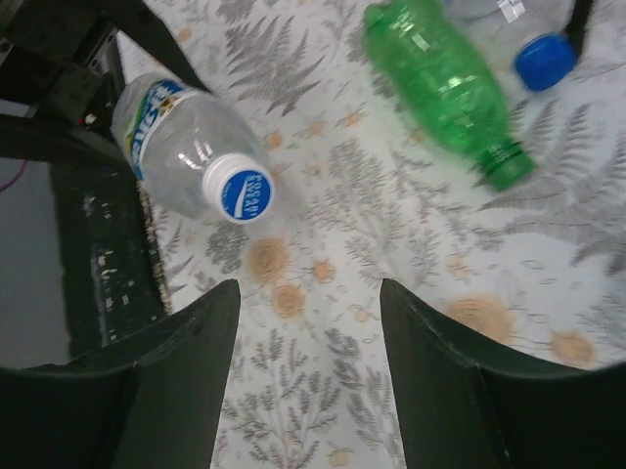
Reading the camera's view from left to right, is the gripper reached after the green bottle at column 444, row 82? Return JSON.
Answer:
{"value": "no"}
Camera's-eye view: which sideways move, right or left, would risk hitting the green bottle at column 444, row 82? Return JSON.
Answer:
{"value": "right"}
